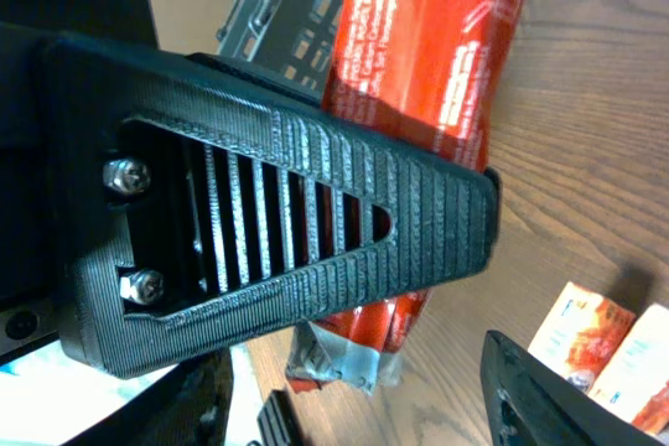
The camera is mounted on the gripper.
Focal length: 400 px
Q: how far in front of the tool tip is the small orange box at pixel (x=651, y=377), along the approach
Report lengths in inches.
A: 3.8 inches.
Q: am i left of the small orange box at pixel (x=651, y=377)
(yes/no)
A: Yes.
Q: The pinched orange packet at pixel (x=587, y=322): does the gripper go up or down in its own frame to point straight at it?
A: Down.
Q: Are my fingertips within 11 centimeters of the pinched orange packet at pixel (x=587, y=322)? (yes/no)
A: No.
